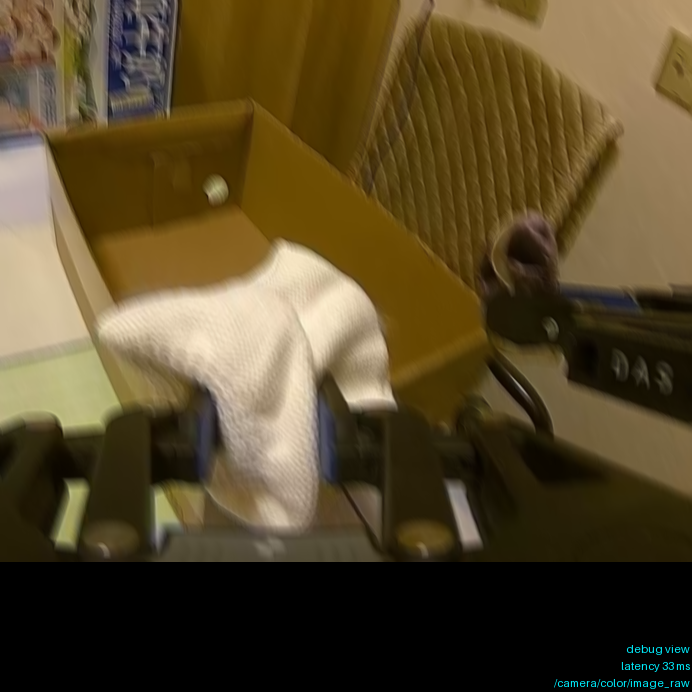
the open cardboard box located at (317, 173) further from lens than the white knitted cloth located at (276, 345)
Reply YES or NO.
YES

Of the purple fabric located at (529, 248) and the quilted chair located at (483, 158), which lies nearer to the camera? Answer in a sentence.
Between the purple fabric located at (529, 248) and the quilted chair located at (483, 158), the lens is nearest to the purple fabric.

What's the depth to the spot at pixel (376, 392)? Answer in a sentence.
The range from the camera to the spot at pixel (376, 392) is 6.7in.

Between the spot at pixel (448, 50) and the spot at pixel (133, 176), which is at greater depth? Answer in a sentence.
In this photo, of the spot at pixel (448, 50) and the spot at pixel (133, 176), the more distant one is the spot at pixel (448, 50).

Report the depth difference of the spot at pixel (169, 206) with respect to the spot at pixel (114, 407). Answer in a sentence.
In this image, the spot at pixel (169, 206) is behind the spot at pixel (114, 407) by roughly 6.0in.

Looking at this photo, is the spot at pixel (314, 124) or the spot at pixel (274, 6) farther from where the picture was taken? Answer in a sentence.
Between the spot at pixel (314, 124) and the spot at pixel (274, 6), the more distant from the lens is the spot at pixel (314, 124).

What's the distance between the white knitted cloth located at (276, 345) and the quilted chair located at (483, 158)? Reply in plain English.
Straight-line distance, the white knitted cloth located at (276, 345) to the quilted chair located at (483, 158): 28.8in.

